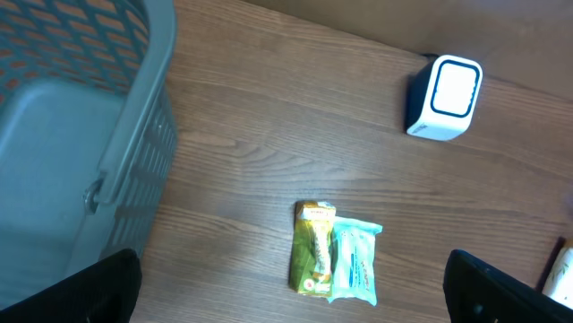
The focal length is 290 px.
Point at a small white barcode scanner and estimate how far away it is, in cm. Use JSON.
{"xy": [444, 86], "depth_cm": 46.5}
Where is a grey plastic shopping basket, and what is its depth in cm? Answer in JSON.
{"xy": [88, 135], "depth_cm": 42.2}
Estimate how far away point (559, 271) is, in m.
0.52
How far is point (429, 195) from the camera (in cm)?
51.0
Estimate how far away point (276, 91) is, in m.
0.50
